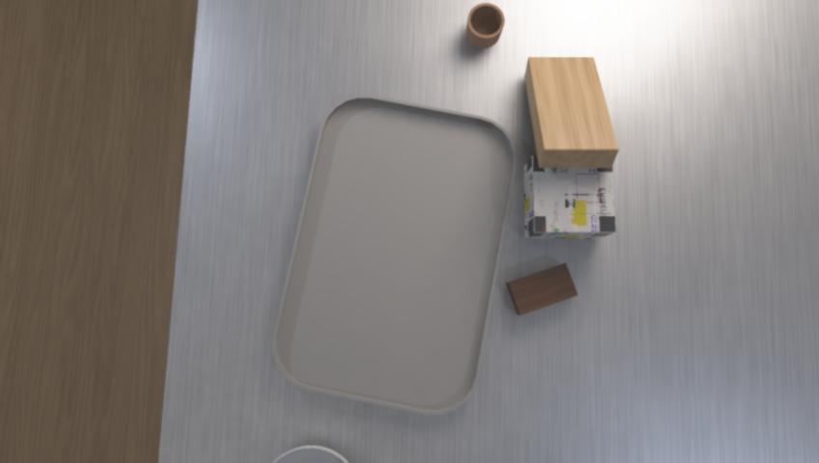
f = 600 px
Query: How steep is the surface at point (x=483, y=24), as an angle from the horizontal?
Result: 0°
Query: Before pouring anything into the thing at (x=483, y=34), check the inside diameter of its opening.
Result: 2.9 cm
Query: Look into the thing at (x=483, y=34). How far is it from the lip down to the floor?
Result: 2.2 cm
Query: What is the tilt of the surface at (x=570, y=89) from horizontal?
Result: 27°
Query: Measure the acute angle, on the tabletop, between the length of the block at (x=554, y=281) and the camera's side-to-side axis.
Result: 19°
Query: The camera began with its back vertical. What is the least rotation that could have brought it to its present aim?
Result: 82°
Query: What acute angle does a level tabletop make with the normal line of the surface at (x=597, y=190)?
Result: 90°
